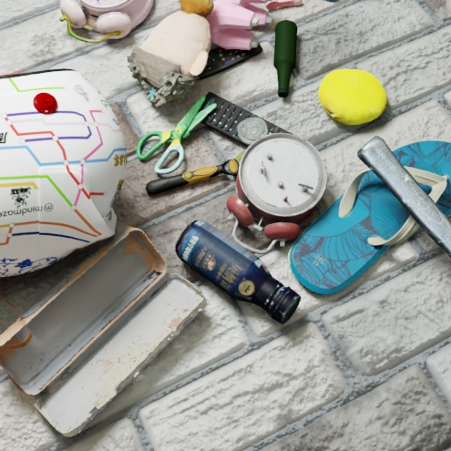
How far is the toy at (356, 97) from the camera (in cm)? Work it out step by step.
Edge pixels: (318, 97), (387, 97)
Physical size across the view ~ 9.4 cm
Size in the image = 387 - 318 = 69 px
Focal length ~ 840 px
Distance from the camera = focal length * physical size / size in the image = 840 * 9.4 / 69 = 114.4 cm
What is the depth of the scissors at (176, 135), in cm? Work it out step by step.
Edge pixels: (215, 103), (158, 174)
Physical size across the view ~ 12.1 cm
Size in the image = sqrt((215 - 158)**2 + (174 - 103)**2) = 91 px
Distance from the camera = focal length * physical size / size in the image = 840 * 12.1 / 91 = 111.7 cm
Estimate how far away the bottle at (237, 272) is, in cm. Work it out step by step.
Edge pixels: (181, 233), (294, 311)
Physical size across the view ~ 16.3 cm
Size in the image = sqrt((294 - 181)**2 + (311 - 233)**2) = 137 px
Distance from the camera = focal length * physical size / size in the image = 840 * 16.3 / 137 = 99.9 cm
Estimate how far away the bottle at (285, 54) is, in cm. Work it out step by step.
Edge pixels: (286, 20), (283, 98)
Physical size across the view ~ 11.1 cm
Size in the image = sqrt((286 - 283)**2 + (98 - 20)**2) = 78 px
Distance from the camera = focal length * physical size / size in the image = 840 * 11.1 / 78 = 119.5 cm
